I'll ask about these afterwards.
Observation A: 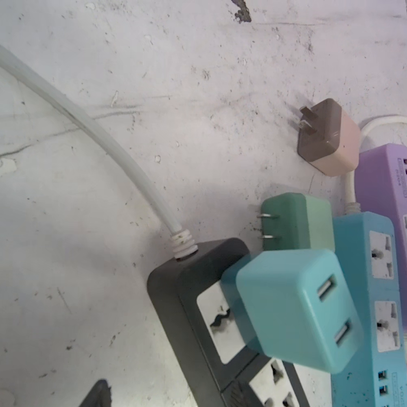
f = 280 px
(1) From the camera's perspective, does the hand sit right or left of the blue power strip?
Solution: left
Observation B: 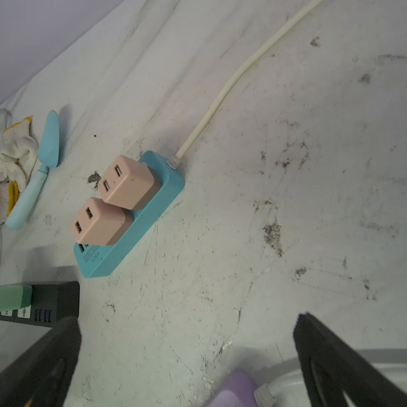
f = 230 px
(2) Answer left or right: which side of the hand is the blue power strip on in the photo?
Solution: left
